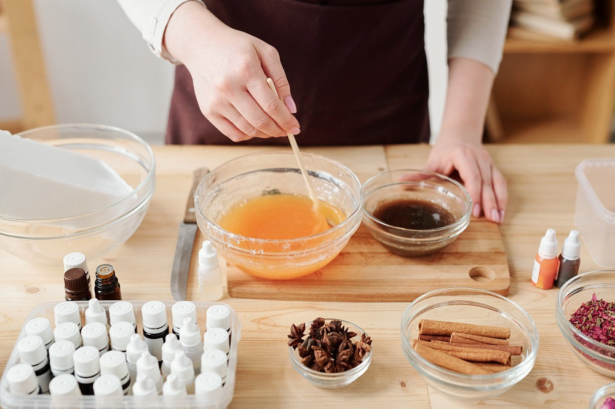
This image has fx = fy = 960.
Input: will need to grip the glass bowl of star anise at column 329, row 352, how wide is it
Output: 73 mm
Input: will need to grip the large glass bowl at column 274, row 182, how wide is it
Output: 176 mm
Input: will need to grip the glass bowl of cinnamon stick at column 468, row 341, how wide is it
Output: 123 mm
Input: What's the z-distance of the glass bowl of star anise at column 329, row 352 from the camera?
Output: 836 mm
